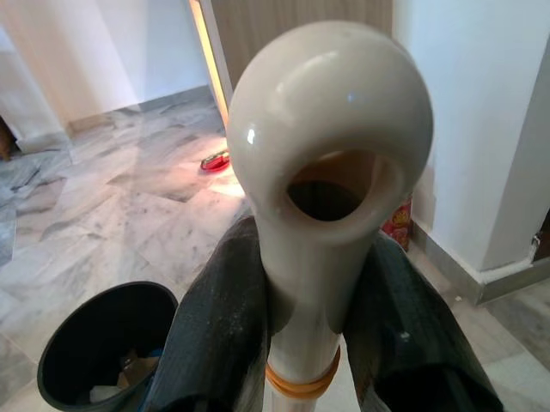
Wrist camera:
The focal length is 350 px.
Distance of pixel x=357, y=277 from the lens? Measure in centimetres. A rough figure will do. around 7 cm
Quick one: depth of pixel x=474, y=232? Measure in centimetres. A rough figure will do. around 84 cm
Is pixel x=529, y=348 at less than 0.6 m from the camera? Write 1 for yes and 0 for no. 0
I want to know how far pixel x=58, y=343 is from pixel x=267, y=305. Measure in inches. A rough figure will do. around 31 in
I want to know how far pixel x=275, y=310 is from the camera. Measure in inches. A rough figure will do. around 3 in
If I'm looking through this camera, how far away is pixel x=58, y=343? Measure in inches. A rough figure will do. around 27 in
